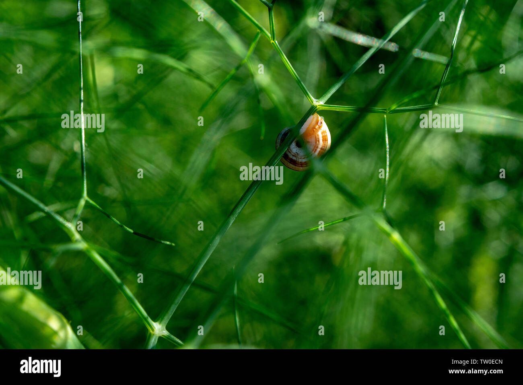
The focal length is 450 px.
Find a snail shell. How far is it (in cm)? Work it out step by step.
Location: (311, 139)
Edge pixels: (284, 164), (325, 123)
Size in the image = √((325 - 284)² + (164 - 123)²) = 58 px
True size ≈ 1.3 cm
Distance from the camera = focal length × true size / size in the image = 450 × 1.3 / 58 = 10.1 cm
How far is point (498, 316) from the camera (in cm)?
13.6
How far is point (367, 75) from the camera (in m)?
0.14
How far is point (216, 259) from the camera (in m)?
0.13
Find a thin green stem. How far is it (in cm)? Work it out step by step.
Location: (227, 223)
Edge pixels: (160, 322), (312, 106)
Size in the image = √((312 - 160)² + (322 - 106)²) = 264 px
True size ≈ 4.9 cm
Distance from the camera = focal length × true size / size in the image = 450 × 4.9 / 264 = 8.4 cm
